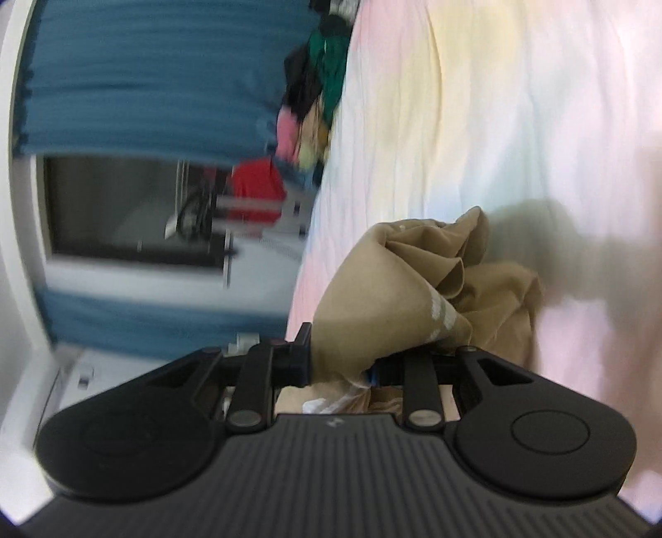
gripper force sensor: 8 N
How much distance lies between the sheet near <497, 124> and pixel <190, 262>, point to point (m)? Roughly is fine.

2.0

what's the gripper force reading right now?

8 N

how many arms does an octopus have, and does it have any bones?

an octopus has eight arms and no bones.

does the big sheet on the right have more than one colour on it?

yes, it does

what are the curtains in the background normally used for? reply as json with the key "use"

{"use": "blocking light and giving privacy"}

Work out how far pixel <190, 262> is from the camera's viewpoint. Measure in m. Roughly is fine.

1.9

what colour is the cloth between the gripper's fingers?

tan or beige

